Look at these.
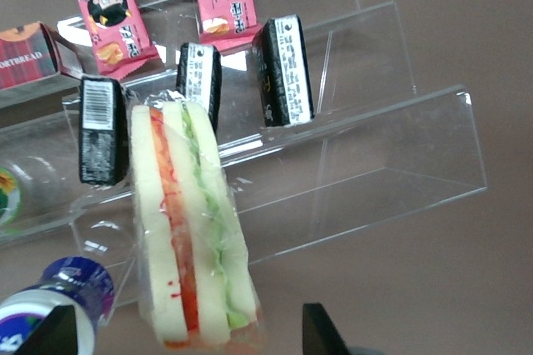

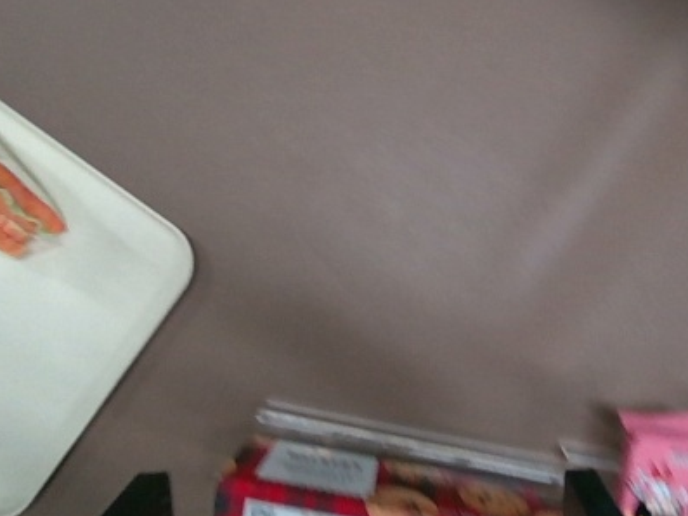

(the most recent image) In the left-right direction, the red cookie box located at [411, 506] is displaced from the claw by 0.5cm to the right.
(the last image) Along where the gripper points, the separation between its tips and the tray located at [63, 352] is 34.4cm.
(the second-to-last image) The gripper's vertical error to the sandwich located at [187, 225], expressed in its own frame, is 2.4cm up.
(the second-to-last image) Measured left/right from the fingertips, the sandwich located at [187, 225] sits 0.5cm to the left.
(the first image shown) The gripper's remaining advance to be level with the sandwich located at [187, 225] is 4.0cm.
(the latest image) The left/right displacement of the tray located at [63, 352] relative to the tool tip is 26.2cm to the left.
